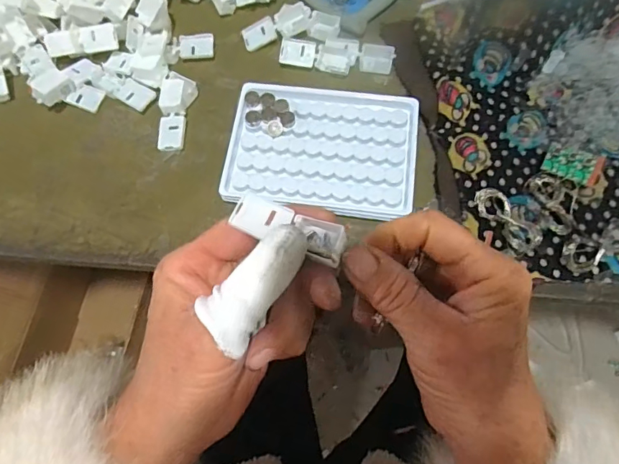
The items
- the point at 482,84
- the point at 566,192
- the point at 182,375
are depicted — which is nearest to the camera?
the point at 182,375

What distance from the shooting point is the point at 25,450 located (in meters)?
0.20

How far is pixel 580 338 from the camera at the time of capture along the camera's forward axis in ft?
3.21

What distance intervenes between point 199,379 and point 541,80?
32.6 cm

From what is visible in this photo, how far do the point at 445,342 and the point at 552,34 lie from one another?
0.28 meters

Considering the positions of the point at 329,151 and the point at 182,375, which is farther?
the point at 329,151

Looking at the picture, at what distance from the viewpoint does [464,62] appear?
35.6cm

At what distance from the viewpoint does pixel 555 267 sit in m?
0.30

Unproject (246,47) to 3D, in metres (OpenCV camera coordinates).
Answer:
(-0.051, -0.152, 0.384)

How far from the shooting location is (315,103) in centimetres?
34.3

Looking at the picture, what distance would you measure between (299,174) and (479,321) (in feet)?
0.55

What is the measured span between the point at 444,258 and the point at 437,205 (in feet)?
0.38

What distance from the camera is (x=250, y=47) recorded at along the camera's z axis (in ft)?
1.26

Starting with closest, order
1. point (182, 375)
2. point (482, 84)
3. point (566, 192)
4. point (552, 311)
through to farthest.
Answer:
point (182, 375)
point (566, 192)
point (482, 84)
point (552, 311)

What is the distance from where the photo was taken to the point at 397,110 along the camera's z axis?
34.2 cm

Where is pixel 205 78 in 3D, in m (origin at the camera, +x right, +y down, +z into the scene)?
(-0.084, -0.124, 0.378)

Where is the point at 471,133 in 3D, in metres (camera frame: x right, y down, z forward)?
(0.118, -0.072, 0.342)

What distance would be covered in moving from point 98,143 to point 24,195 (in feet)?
0.21

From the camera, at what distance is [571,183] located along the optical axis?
12.53 inches

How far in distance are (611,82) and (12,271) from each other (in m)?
0.87

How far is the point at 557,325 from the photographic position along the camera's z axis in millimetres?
997

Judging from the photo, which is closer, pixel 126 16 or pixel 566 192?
pixel 566 192

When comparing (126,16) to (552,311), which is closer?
(126,16)
